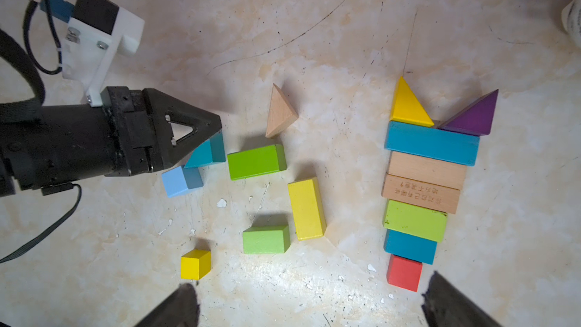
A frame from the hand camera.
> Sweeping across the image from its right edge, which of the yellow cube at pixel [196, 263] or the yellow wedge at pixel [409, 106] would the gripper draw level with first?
the yellow wedge
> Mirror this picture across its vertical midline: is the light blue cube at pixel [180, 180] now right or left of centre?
right
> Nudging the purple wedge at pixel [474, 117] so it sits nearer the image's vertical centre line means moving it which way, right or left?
left
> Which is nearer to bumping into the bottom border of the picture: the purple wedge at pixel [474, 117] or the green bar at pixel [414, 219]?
the green bar
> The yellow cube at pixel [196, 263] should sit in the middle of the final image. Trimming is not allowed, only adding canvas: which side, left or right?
left
